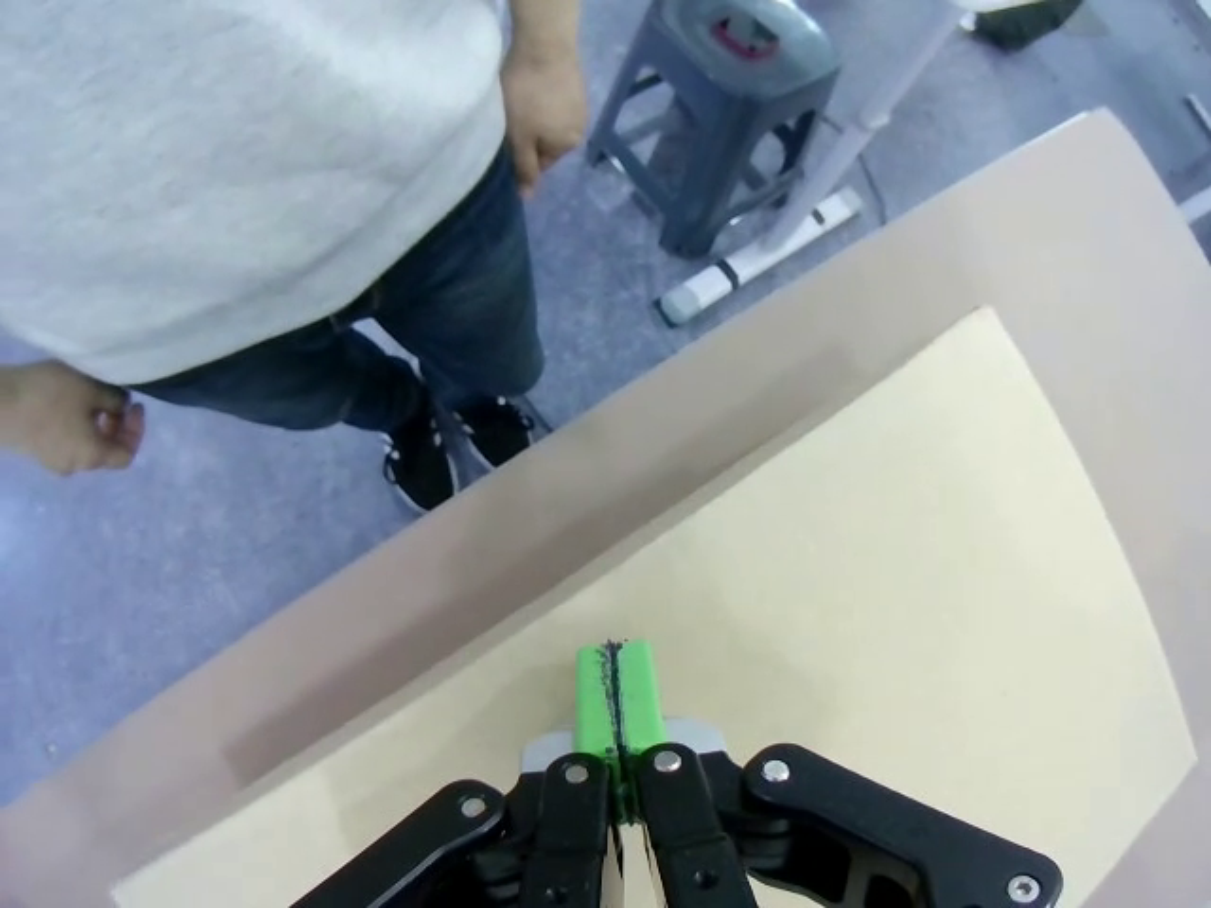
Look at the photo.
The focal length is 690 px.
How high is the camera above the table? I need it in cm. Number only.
28.7

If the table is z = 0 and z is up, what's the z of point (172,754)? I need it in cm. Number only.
0.0

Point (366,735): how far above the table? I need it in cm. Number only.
12.1

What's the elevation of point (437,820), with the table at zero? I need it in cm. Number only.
18.8

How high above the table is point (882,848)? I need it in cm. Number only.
20.7

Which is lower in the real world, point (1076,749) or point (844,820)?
point (1076,749)

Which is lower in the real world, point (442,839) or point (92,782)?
point (92,782)

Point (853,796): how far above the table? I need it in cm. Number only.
19.7

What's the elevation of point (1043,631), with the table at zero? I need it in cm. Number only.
12.0

